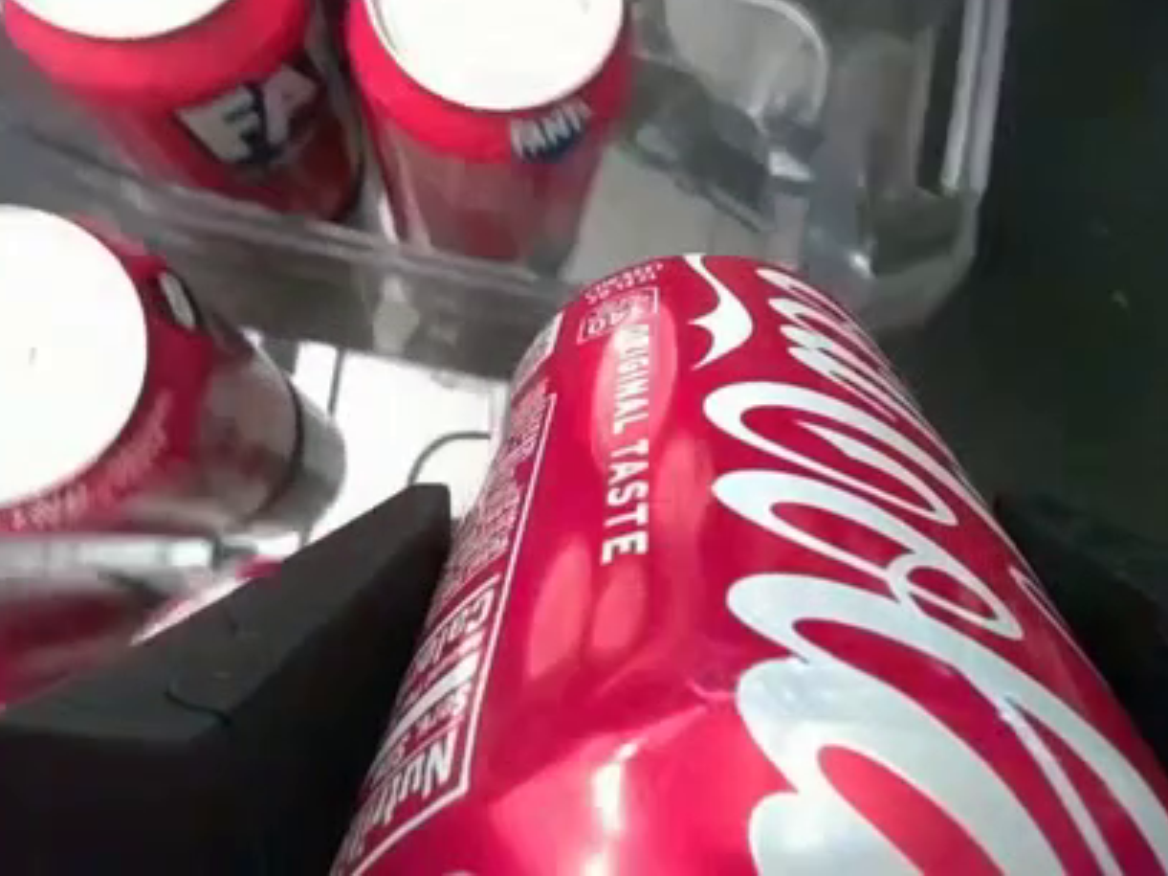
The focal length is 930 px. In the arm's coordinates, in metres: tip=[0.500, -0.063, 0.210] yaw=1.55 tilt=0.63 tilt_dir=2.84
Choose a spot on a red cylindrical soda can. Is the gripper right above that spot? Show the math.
Red cylindrical soda can: pixel (793, 618)
Going straight down, the gripper lands at: (742, 531)
Error right in the picture ≈ -0.011 m (as if seen from straight overhead; perspective puts the point's pixel right of the landing spot)
Error up in the picture ≈ -0.009 m
Picture right, in the arm's axes = (cos(yaw), sin(yaw)) = (cos(1.55), sin(1.55)) = (0.021, 1.000)
Picture up, in the arm's axes = (-sin(yaw), cos(yaw)) = (-1.000, 0.021)
Move = error right × picture right + error up × picture up = -0.011 × (0.021, 1.000) + (-0.009) × (-1.000, 0.021) = (0.009, -0.011) m
Goal = tip + move = (0.500, -0.063) + (0.009, -0.011) = (0.509, -0.074) m
Length of the move = √(0.009² + (-0.011)²) = 0.014 m
Lined up (within 0.02 m)? 0.014 < 0.02, so yes
